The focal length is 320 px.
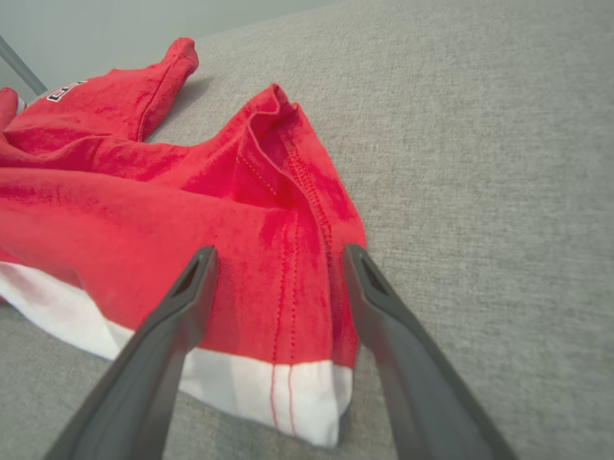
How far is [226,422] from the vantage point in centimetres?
9.7

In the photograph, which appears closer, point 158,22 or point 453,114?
point 453,114

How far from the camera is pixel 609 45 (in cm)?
14.8

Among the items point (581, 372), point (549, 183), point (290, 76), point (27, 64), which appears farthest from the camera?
point (27, 64)

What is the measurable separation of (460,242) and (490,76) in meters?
0.092

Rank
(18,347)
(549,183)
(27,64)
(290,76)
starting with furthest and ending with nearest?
(27,64) > (290,76) > (18,347) > (549,183)

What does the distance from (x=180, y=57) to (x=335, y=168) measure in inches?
5.94

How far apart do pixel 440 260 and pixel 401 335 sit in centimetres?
4.1

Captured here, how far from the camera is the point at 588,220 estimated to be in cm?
10.4

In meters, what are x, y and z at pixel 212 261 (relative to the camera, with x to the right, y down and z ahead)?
(-0.030, 0.010, 0.098)

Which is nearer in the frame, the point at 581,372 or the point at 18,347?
the point at 581,372

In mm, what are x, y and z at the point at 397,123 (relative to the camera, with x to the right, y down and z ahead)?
(41, -48, 149)

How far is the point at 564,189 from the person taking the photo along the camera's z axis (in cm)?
11.1

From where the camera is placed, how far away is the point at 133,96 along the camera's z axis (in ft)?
0.643

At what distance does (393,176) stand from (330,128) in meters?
0.046

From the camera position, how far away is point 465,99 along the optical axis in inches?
5.83

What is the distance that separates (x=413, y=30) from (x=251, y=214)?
16.3 centimetres

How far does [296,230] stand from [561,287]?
3.16 inches

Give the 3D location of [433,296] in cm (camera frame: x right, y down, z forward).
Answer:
(3.8, 2.1, 10.2)

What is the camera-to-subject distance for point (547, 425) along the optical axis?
80 mm

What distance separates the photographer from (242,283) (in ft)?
0.365

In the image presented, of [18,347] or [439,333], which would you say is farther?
[18,347]

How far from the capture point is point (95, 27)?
27.95 inches
